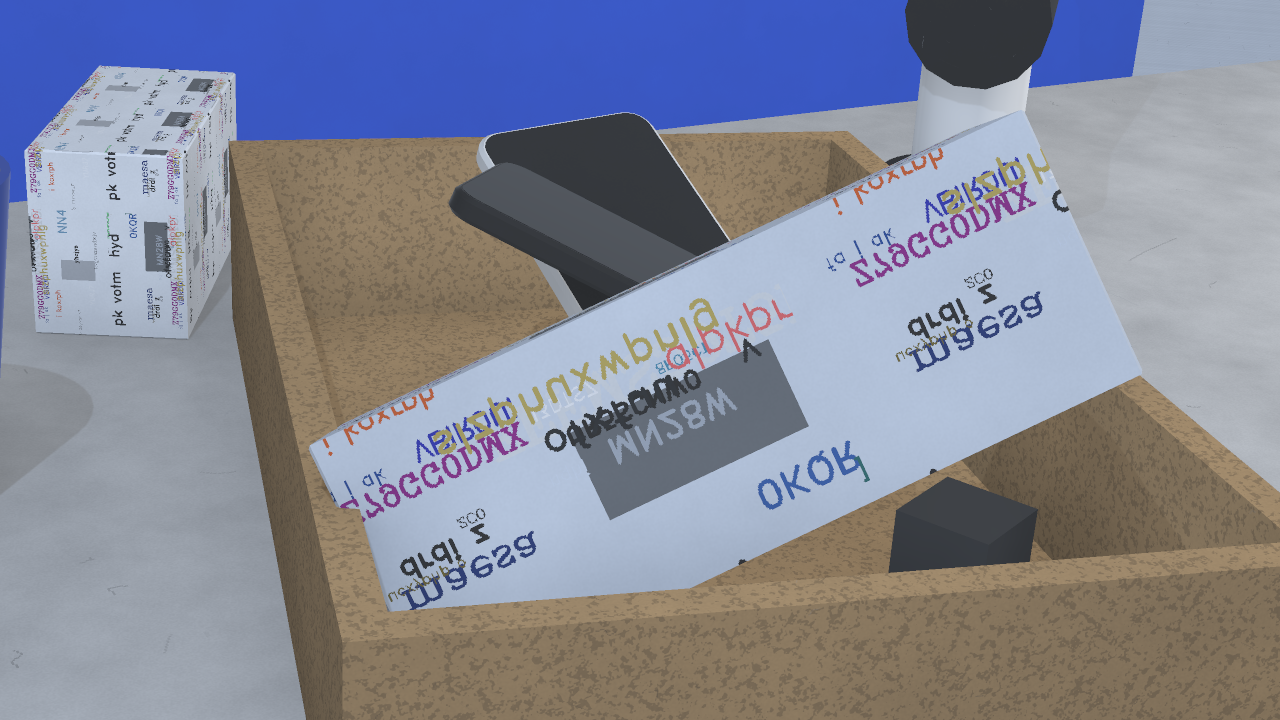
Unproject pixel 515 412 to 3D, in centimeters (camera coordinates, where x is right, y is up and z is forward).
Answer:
(-3.1, -1.3, 49.5)

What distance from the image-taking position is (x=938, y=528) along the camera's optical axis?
0.593m

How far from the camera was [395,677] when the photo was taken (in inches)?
17.46

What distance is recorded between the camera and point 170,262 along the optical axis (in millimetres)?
763

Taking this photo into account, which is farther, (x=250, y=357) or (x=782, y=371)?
(x=250, y=357)

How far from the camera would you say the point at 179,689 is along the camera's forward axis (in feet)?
1.802

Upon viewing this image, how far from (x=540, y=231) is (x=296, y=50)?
0.560 metres

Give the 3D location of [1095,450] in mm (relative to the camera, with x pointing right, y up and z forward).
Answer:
(142, -28, 613)

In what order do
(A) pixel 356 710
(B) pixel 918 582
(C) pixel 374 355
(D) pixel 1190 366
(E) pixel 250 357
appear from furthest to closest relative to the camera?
1. (D) pixel 1190 366
2. (C) pixel 374 355
3. (E) pixel 250 357
4. (B) pixel 918 582
5. (A) pixel 356 710

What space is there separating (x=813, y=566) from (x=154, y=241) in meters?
0.298

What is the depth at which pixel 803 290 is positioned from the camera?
19.54 inches

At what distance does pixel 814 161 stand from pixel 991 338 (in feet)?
1.111

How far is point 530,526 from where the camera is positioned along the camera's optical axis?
497 mm

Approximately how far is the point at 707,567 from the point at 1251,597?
13.9 centimetres

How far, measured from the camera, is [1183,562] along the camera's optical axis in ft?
1.626

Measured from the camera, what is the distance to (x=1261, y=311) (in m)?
0.881

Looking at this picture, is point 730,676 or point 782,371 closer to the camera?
point 730,676
